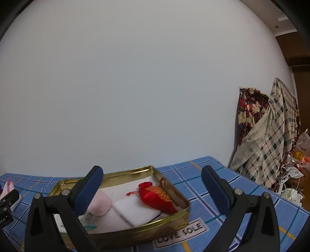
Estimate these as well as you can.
Query: Quick one: depth of the red drawstring pouch near <157, 196>?
Result: 0.179 m
Query: How much distance lies between the red drawstring pouch near <157, 196> and the white sponge near <135, 211>, point to point?
Result: 0.049 m
Query: Looking at this photo, what's the depth of the gold metal tin near <147, 231>?
Result: 0.121 m
